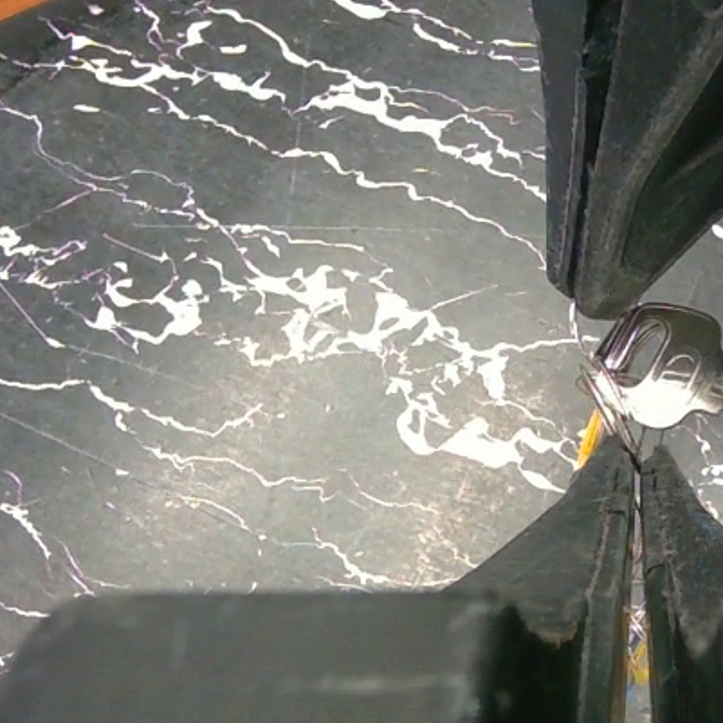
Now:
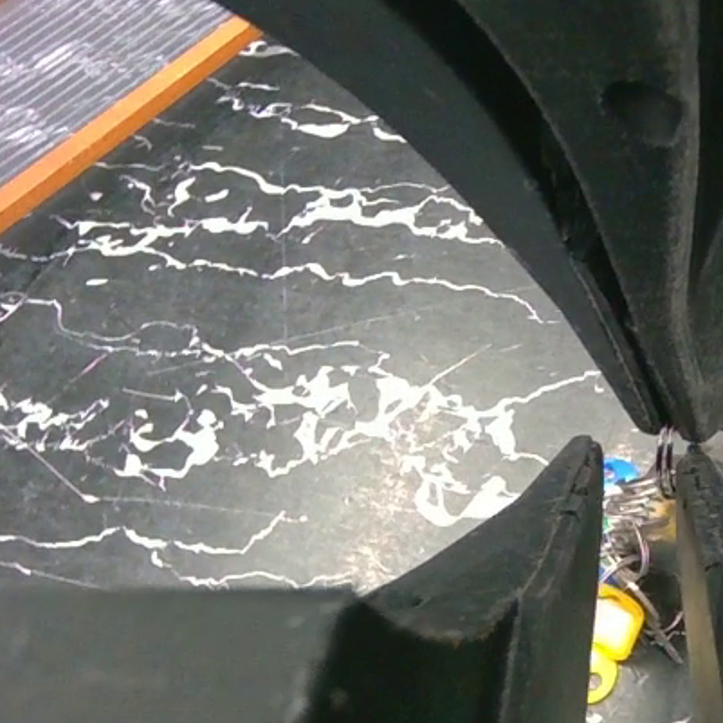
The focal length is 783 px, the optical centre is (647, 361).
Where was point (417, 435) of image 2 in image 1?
[408, 358]
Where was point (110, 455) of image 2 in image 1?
[82, 302]
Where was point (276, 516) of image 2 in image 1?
[253, 407]
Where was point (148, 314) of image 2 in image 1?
[141, 160]
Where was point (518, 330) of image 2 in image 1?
[526, 278]
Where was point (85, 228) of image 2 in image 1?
[79, 43]
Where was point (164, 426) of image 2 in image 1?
[145, 286]
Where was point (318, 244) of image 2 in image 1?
[336, 133]
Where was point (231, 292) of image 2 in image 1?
[236, 160]
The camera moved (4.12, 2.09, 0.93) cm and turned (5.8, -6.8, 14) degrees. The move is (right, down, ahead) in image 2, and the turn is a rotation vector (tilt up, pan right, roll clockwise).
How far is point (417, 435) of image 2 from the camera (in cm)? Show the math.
Match in image 1: (408, 358)
Lens distortion: small
Corrected for the turn = (408, 358) rotated by (-5.8, 6.8, -14) degrees = (520, 482)
Parallax in x = 520 - 417 = 103 px
Pixels from centre = 520 - 647 = -127 px
Depth = (focal length · move right - pixels from centre · move ahead) / parallax = (783 · 4.12 - (-127) · 0.93) / 103 = (3225.96 - (-118.11)) / 103 = 3344.07 / 103 = 32.5 cm
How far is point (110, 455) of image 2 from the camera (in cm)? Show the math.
Match in image 1: (82, 302)
Lens distortion: too large to triangulate
Depth by eye ≈ 32.7 cm
